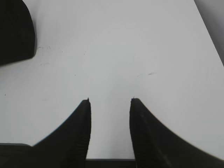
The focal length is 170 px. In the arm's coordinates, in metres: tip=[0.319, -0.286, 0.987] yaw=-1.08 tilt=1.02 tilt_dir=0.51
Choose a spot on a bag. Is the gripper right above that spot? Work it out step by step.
Bag: at (14, 31)
Spot straight below the gripper: (112, 161)
Error right in the picture ≈ -0.198 m
Error up in the picture ≈ 0.235 m
Picture right, in the arm's axes = (cos(yaw), sin(yaw)) = (cos(-1.08), sin(-1.08)) = (0.471, -0.882)
Picture up, in the arm's axes = (-sin(yaw), cos(yaw)) = (0.882, 0.471)
Move = error right × picture right + error up × picture up = -0.198 × (0.471, -0.882) + 0.235 × (0.882, 0.471) = (0.114, 0.285) m
New position = tip + move = (0.319, -0.286) + (0.114, 0.285) = (0.433, -0.001) m
Length of the move = √(0.114² + 0.285²) = 0.307 m
Lined up (within 0.02 m)? 0.307 ≥ 0.02, so no
